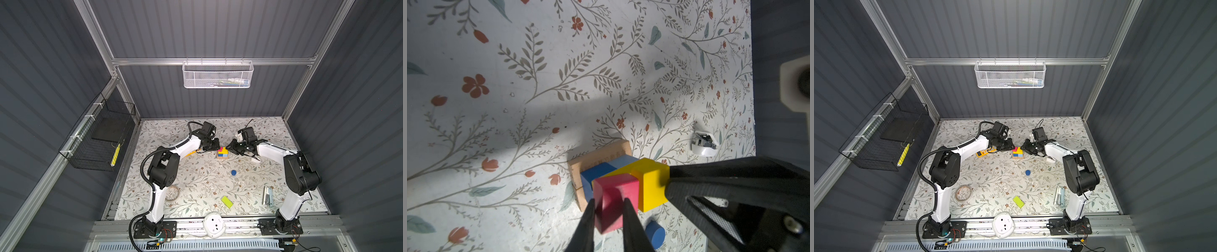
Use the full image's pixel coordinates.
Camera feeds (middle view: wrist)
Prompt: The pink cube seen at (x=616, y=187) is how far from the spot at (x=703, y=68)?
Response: Approximately 29.1cm.

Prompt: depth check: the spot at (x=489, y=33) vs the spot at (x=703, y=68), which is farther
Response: The spot at (x=703, y=68).

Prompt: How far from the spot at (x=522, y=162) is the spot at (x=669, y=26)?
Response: Approximately 26.4cm.

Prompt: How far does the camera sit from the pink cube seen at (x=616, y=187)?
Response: Approximately 9.3cm.

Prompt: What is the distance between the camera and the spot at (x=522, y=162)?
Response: Approximately 13.1cm.

